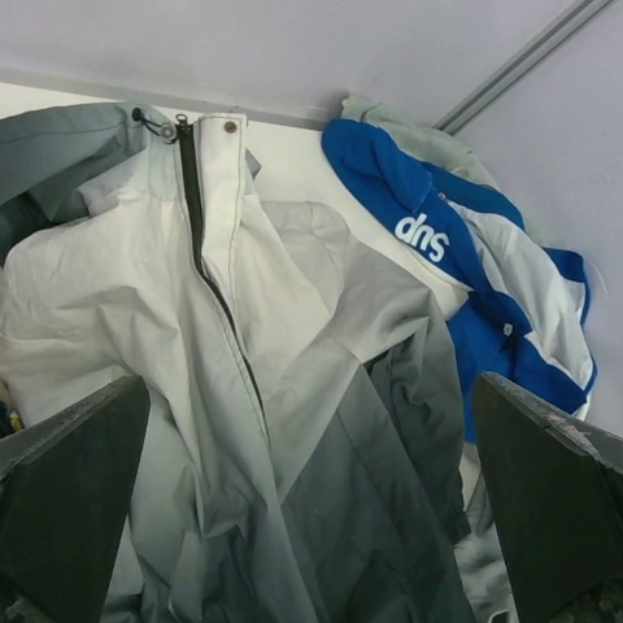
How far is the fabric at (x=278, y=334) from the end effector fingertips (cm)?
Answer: I estimate 41.7 cm.
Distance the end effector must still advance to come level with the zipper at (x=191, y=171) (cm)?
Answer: Around 35.4 cm to go.
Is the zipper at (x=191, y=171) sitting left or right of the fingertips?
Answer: Left, I think.
